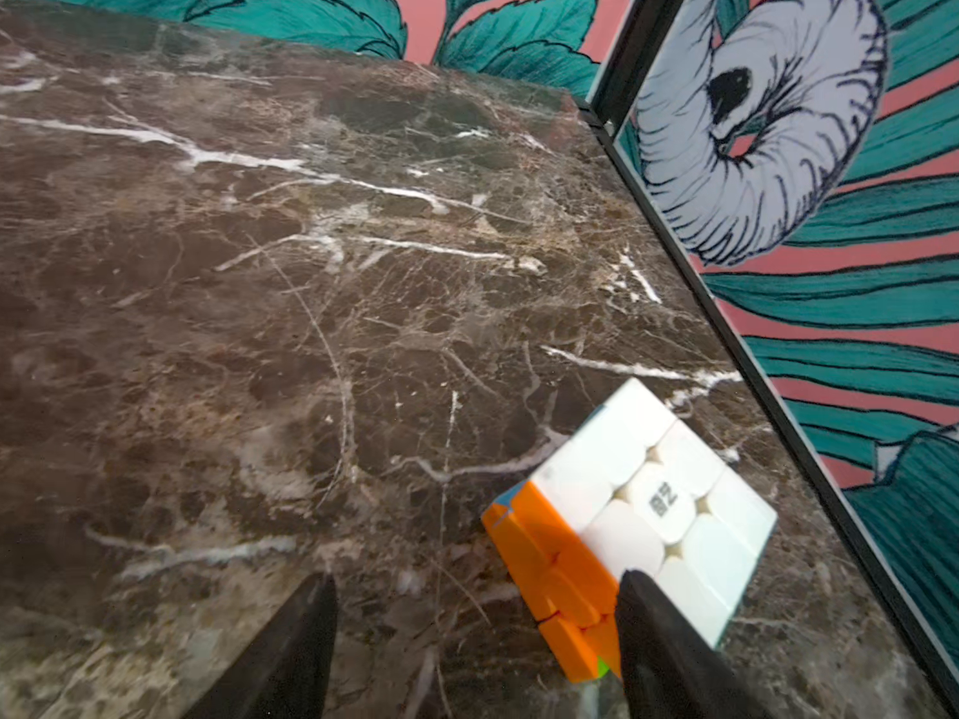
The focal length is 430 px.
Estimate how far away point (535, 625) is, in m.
0.146
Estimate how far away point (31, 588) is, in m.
0.121
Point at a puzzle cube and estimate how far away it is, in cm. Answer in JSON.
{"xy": [635, 500], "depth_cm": 11.8}
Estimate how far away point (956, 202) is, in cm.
22.0
